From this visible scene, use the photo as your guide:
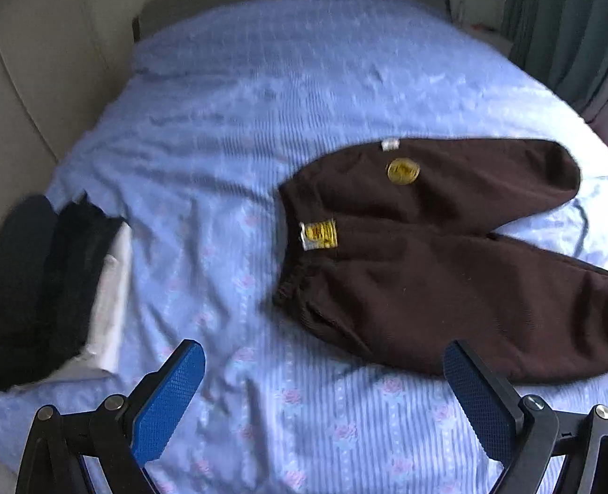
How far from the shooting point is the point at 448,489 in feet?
0.594

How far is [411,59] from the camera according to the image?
65.4 cm

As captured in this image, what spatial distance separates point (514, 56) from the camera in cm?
125.0

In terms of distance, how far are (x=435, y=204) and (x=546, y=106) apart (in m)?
0.656

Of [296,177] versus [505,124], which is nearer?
[296,177]

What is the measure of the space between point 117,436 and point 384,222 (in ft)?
1.029

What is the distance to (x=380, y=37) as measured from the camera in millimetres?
789

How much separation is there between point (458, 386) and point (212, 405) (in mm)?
261

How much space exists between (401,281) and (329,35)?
942mm

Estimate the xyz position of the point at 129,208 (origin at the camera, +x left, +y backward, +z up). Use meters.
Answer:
(0.292, -0.419, 0.066)

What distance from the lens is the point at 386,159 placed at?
0.371 m

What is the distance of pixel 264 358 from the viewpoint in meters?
0.282

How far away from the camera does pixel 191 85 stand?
2.281 feet

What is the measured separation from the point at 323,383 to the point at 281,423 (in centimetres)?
6.0

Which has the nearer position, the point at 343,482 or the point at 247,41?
the point at 343,482

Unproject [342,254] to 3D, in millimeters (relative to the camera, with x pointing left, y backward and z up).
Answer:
(-41, -305, -8)

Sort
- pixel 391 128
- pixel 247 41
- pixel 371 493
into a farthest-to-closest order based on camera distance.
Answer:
pixel 247 41 → pixel 391 128 → pixel 371 493

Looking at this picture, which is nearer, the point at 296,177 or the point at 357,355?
the point at 357,355

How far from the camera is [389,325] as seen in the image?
0.252 m

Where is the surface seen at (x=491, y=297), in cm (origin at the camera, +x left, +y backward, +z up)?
(-20.7, -26.8, -5.4)

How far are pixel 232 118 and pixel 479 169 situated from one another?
444 millimetres

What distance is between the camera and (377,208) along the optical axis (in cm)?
33.6

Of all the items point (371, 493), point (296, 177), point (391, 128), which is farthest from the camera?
point (391, 128)
